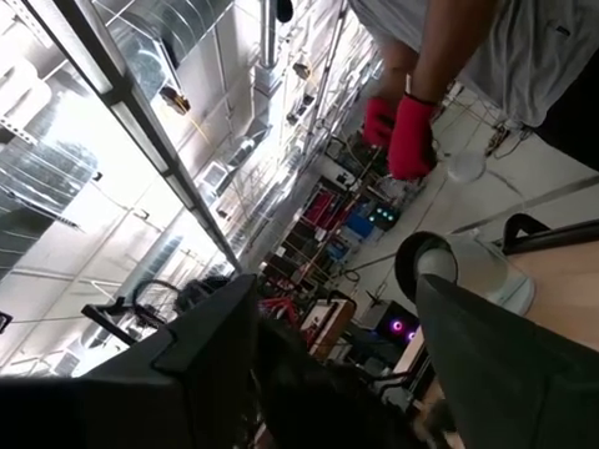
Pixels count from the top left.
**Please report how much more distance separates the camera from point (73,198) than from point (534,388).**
2.63 m

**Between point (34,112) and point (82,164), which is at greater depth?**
point (82,164)

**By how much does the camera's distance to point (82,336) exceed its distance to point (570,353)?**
4.39 m

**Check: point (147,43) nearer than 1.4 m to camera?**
no

